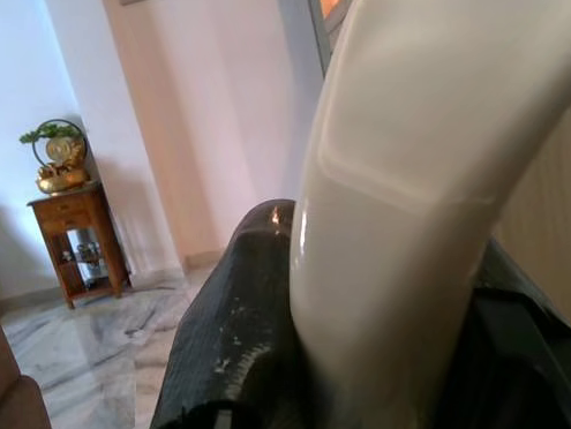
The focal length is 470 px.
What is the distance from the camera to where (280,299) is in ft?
0.198

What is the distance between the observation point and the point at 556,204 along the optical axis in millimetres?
974

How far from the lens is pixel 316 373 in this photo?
2.40 inches

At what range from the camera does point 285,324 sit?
0.192ft

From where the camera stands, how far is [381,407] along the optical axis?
2.43 inches

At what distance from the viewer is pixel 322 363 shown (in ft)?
0.197

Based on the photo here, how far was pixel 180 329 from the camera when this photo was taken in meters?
0.063
